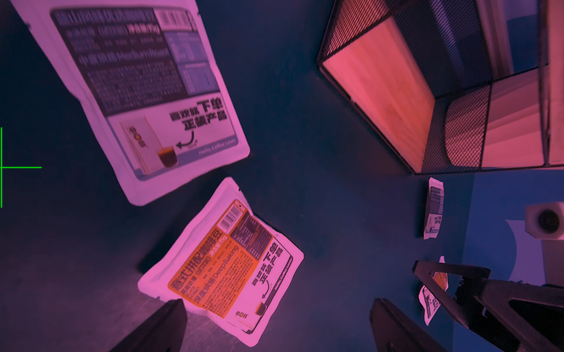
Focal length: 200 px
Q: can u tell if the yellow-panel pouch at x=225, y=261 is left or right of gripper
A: Left
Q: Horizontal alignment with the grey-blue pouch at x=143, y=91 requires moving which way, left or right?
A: Left
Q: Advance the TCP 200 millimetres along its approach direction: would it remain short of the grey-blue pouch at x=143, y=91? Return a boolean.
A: False
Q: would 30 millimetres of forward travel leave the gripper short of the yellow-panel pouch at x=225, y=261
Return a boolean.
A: True
